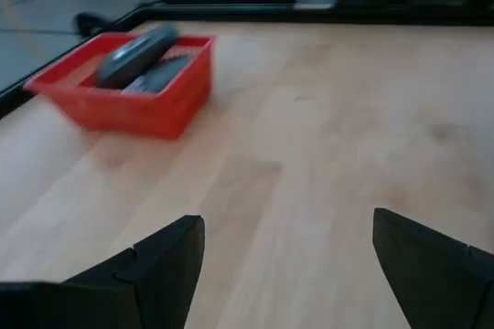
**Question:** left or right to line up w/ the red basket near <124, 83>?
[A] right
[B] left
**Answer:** B

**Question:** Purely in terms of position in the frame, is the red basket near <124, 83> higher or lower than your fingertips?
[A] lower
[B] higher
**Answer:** B

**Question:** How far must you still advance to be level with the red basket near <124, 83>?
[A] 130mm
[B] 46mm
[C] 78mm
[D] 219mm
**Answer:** D

